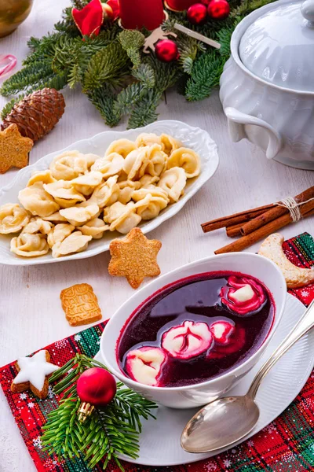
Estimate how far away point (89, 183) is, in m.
1.23
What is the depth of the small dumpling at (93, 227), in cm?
120.4
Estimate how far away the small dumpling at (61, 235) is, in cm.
120.0
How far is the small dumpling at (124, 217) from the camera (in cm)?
120.5
